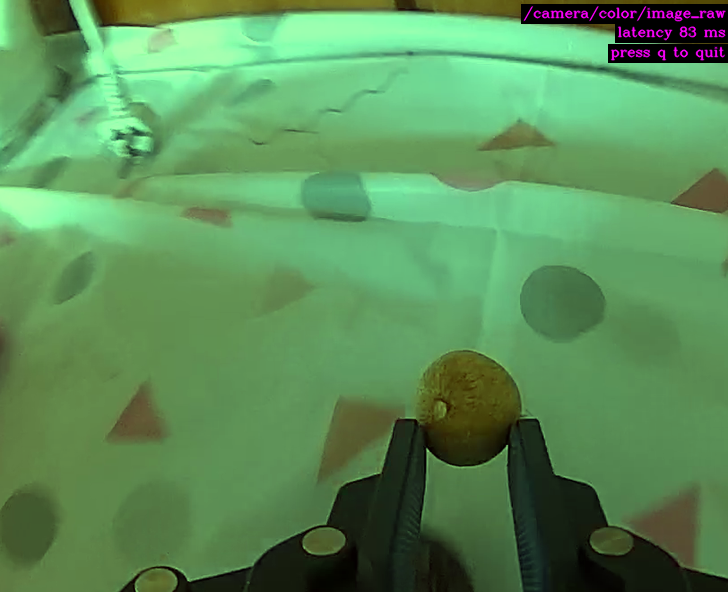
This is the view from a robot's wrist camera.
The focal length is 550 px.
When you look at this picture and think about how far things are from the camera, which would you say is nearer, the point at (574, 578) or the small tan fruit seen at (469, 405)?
the point at (574, 578)
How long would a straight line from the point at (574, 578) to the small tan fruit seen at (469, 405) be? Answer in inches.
around 2.0 inches
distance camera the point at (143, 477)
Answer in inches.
around 6.9 inches
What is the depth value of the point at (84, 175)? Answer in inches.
around 11.8 inches
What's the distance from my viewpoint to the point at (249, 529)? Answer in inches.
around 6.3 inches
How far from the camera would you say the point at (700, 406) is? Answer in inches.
around 6.0 inches
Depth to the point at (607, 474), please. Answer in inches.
around 5.8 inches
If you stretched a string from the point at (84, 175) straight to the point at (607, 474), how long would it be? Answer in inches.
around 12.3 inches
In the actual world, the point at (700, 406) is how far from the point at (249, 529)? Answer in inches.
around 5.9 inches
